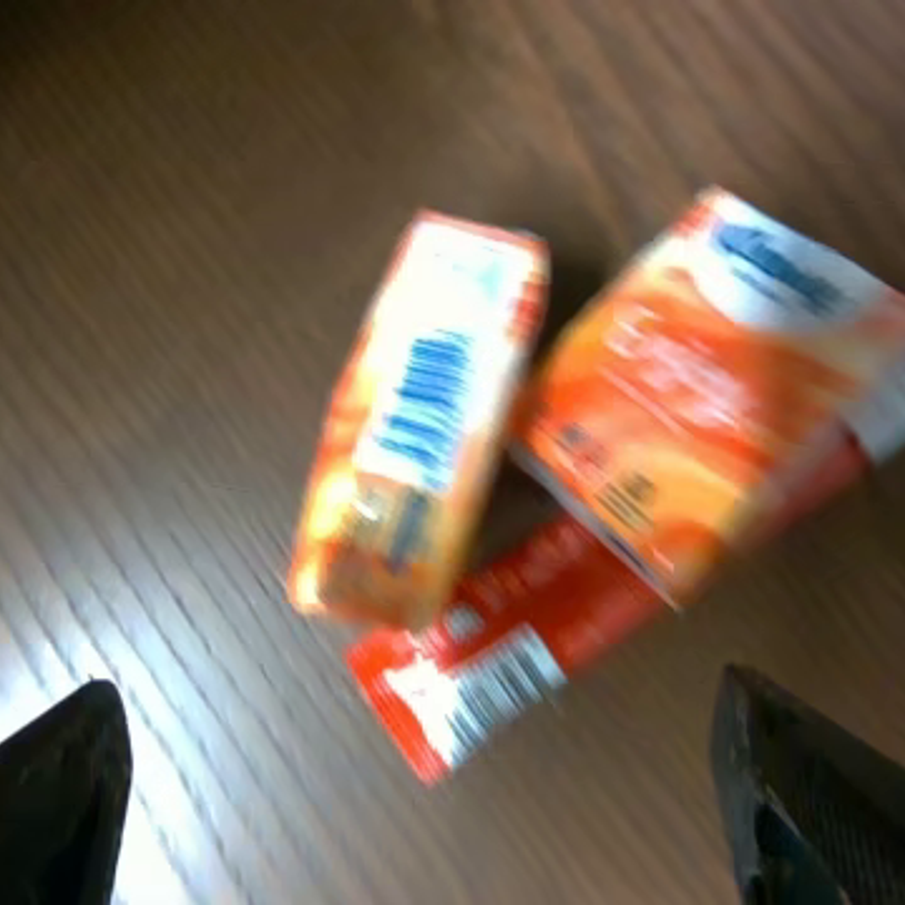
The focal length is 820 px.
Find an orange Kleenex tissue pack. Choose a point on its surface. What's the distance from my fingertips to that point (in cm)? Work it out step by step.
Where the fingertips would meet: at (403, 748), depth ≈ 9.5 cm
Orange Kleenex tissue pack: at (717, 363), depth ≈ 16.0 cm
Forward = object depth - fingertip depth = 16.0 - 9.5 = 6.5 cm
Right of the fingertips ≈ 6.2 cm
Down from the fingertips ≈ -5.2 cm
Distance = √(forward² + right² + down²) = √(6.5² + 6.2² + (-5.2)²) = 10.4 cm
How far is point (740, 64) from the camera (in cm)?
20.2
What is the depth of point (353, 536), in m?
0.14
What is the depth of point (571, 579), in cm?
18.0
